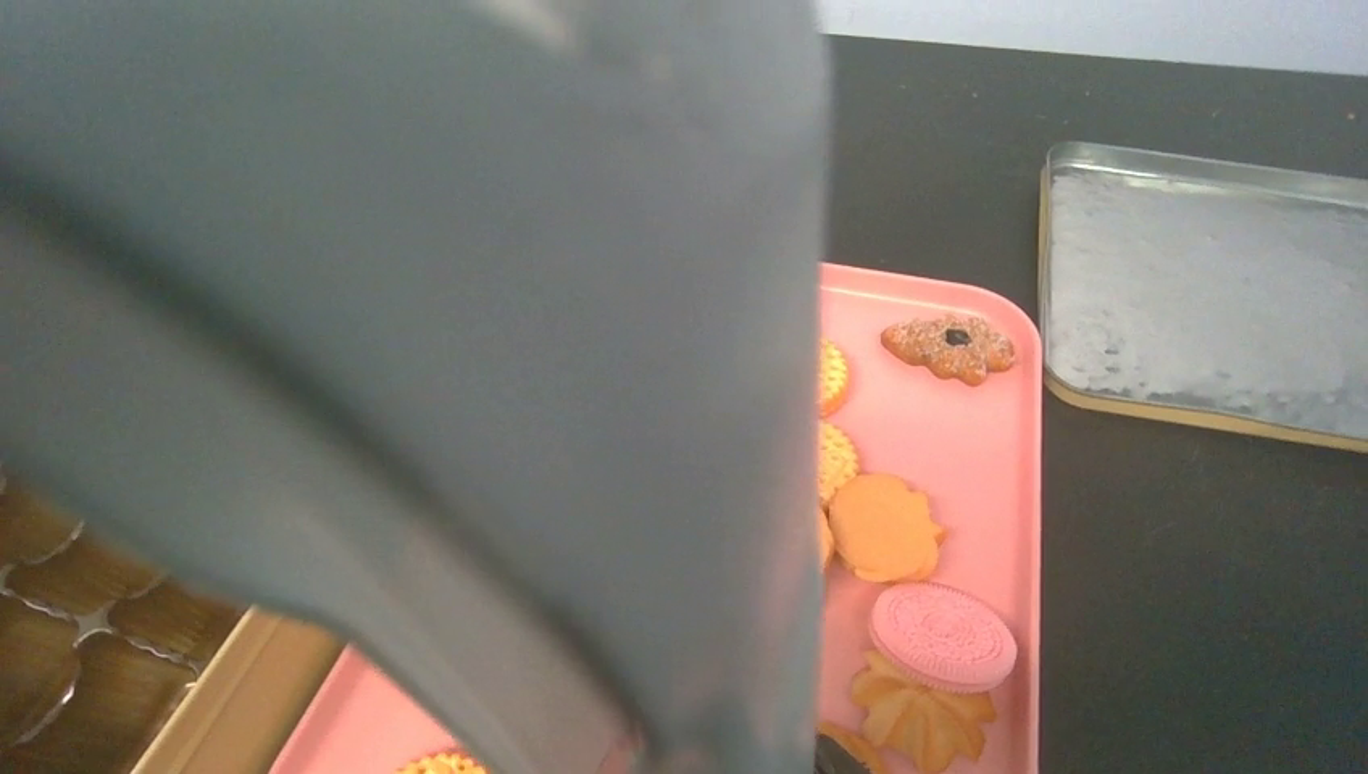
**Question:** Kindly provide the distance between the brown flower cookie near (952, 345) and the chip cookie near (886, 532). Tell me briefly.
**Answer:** Straight line: 4.2 inches.

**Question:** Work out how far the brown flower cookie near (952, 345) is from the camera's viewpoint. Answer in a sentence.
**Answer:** The camera is 12.1 inches from the brown flower cookie near (952, 345).

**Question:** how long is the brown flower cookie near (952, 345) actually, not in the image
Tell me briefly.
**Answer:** close to 2.2 inches

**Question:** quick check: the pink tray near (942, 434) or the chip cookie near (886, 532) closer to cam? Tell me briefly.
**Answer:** Closer: the chip cookie

